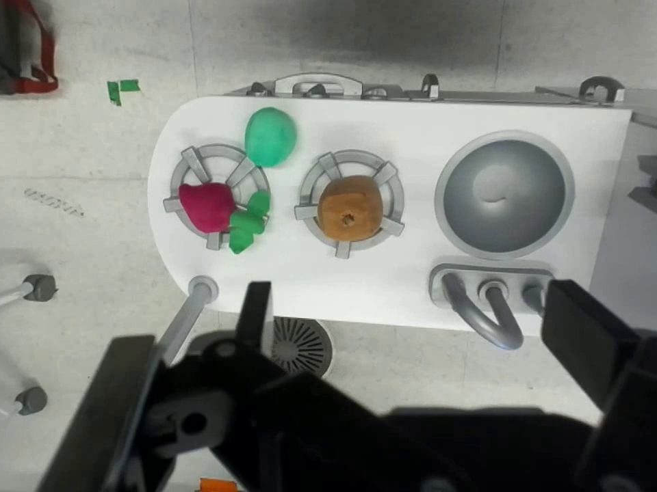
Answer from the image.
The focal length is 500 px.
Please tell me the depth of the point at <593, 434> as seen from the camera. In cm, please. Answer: About 8.1 cm
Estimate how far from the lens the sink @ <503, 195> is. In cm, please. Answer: About 62.9 cm
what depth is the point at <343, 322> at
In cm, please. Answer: About 126.8 cm
